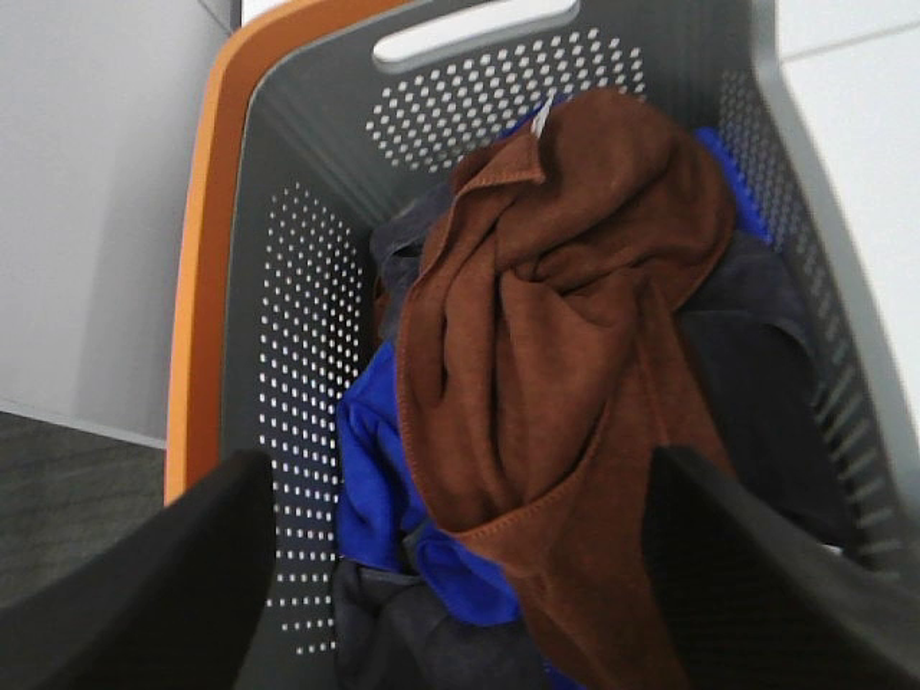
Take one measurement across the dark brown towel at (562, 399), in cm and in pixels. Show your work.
Real span: about 28.0 cm
Opposite edges: (555, 662), (571, 100)
Apparent span = sqrt((571 - 555)^2 + (662 - 100)^2) = 562 px
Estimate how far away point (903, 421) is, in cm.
23.6
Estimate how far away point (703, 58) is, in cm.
37.4
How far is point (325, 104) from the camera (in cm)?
41.2
